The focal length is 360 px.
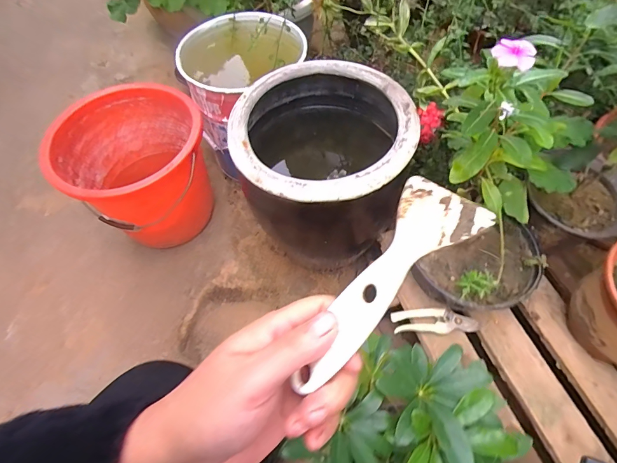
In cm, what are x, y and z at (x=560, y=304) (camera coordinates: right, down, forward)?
(48.5, 14.1, 68.8)

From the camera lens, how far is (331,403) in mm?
183

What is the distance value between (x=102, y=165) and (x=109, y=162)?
23 mm

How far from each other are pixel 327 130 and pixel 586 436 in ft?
2.455

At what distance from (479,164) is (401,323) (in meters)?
0.320

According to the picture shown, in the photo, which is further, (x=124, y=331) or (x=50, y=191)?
(x=50, y=191)

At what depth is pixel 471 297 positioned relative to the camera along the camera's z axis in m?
0.618

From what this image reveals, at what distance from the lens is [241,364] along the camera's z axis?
0.615 feet

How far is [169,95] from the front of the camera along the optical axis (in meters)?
0.853

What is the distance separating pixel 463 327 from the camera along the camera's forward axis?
0.651m

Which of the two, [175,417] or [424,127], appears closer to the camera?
[175,417]

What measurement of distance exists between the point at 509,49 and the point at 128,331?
0.881 m

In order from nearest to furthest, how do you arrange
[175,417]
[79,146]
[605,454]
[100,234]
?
[175,417] → [605,454] → [79,146] → [100,234]

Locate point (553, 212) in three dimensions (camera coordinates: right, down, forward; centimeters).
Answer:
(44.3, -3.4, 64.6)

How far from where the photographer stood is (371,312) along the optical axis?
186mm

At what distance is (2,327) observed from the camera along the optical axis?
79.7 cm

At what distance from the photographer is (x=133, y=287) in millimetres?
877

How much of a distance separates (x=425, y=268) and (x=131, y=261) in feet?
2.340

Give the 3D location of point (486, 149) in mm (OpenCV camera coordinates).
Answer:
(244, -113, 490)

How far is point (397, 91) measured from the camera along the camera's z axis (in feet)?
2.107

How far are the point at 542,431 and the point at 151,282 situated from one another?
853mm

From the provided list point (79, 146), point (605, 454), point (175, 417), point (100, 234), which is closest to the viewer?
point (175, 417)
